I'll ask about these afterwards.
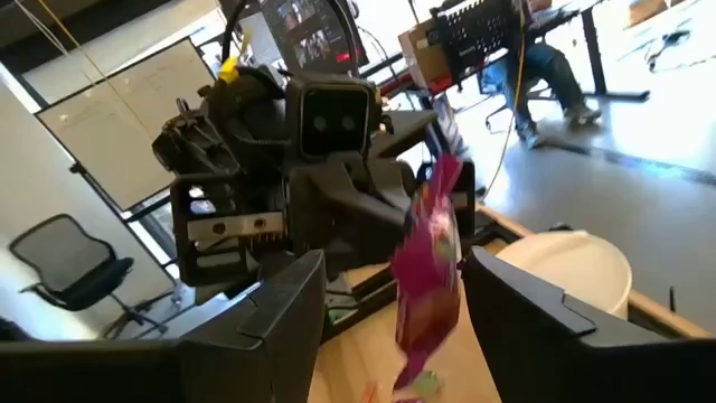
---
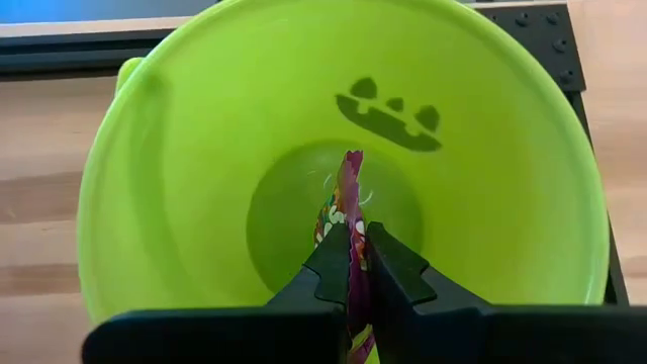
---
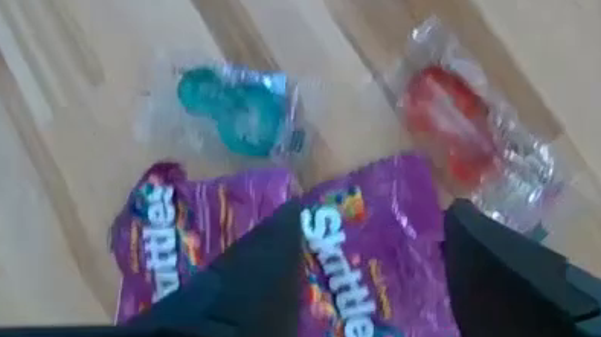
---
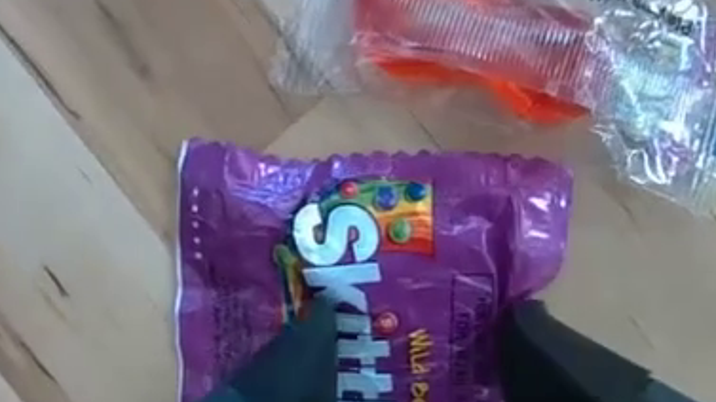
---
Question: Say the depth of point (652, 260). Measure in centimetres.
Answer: 10.7

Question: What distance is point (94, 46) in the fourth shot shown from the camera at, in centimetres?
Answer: 11.7

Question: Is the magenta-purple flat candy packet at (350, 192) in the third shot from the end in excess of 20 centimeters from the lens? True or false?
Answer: False.

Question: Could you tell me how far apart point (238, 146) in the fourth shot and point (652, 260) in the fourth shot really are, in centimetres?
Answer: 7.7

